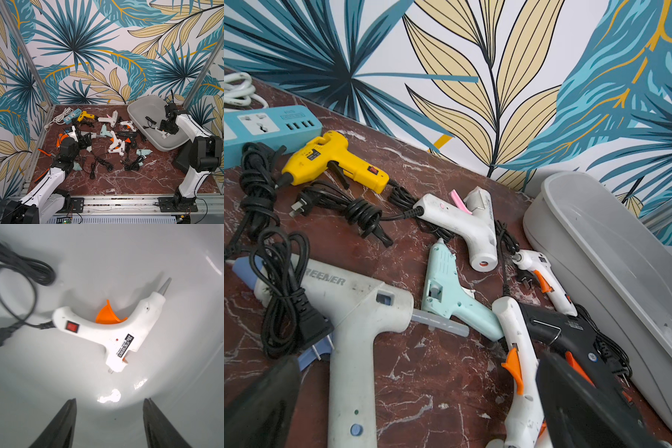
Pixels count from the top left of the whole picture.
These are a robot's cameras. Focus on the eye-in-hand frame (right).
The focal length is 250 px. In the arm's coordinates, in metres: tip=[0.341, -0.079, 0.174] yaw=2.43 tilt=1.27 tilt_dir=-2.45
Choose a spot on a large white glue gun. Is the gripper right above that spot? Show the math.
Large white glue gun: at (354, 310)
Where the gripper would land: (324, 421)
Offset right in the picture ≈ 0.002 m
Offset up in the picture ≈ 0.073 m
Picture right, in the arm's axes = (cos(yaw), sin(yaw)) = (cos(2.43), sin(2.43)) = (-0.757, 0.653)
Picture up, in the arm's axes = (-sin(yaw), cos(yaw)) = (-0.653, -0.757)
Move = offset right · picture right + offset up · picture up = 0.002 · (-0.757, 0.653) + 0.073 · (-0.653, -0.757) = (-0.049, -0.054) m
Target = tip + move = (0.341, -0.079) + (-0.049, -0.054) = (0.292, -0.133) m
Length of the move = √((-0.049)² + (-0.054)²) = 0.073 m
Lined up (within 0.02 m)? 0.073 ≥ 0.02, so no
